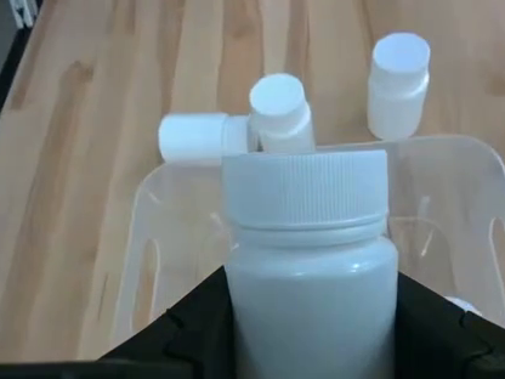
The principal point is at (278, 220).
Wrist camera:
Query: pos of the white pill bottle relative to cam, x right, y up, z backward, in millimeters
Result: (6, -15, -71)
